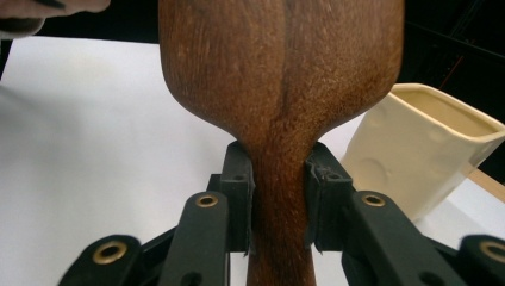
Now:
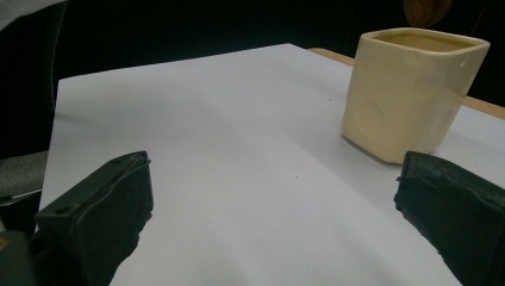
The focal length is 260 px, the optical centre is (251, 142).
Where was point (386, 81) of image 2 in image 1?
[399, 146]
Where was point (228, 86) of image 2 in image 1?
hidden
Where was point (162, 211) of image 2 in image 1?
hidden
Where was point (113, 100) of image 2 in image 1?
[80, 80]
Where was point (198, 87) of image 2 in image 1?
hidden
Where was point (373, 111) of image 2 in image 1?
[376, 171]
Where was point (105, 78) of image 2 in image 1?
[75, 47]
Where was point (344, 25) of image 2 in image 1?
hidden
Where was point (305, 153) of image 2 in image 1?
hidden
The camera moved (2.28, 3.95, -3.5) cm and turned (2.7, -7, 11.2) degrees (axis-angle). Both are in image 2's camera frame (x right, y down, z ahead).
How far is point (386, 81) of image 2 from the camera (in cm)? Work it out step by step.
Same point in image 1: (399, 146)
Lens distortion: small
With the camera's turn undone = (399, 146) rotated by (-2.7, 7, -11.2) degrees = (443, 125)
Shift in x = 443 - 386 = 57 px
Pixels from centre = 443 - 251 = 192 px
Depth = (focal length * move right - pixels from centre * move ahead) / shift = (260 * 2.28 - 192 * (-3.5)) / 57 = (592.8 - (-672)) / 57 = 1264.8 / 57 = 22.2 cm
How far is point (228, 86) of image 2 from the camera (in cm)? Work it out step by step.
Same point in image 1: hidden, so can't triangulate
Estimated depth ≈ 42.3 cm
